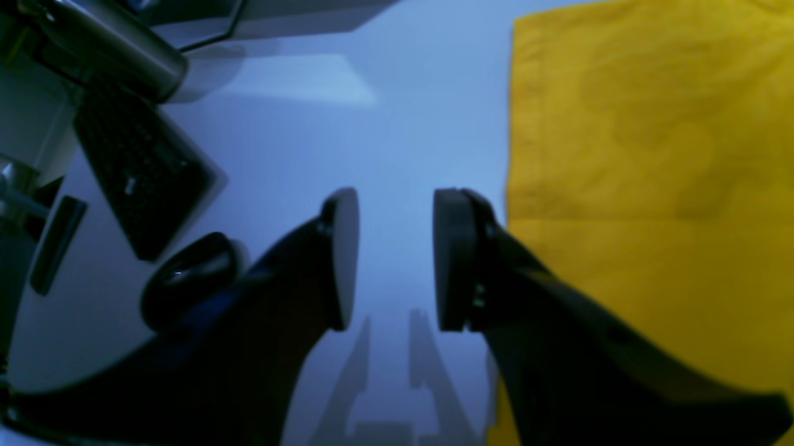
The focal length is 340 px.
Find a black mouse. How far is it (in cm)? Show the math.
Location: (196, 273)
Endpoints: (141, 311), (233, 247)
Size in pixels = √((233 - 141)² + (311 - 247)²) = 112 px
Real size ≈ 10.5 cm
Depth = focal length · real size / size in pixels = 340 · 10.5 / 112 = 31.9 cm
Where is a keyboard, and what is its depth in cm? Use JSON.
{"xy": [150, 174], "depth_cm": 39.0}
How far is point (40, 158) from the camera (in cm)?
253.1
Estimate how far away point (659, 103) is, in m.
0.203
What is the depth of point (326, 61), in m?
0.377
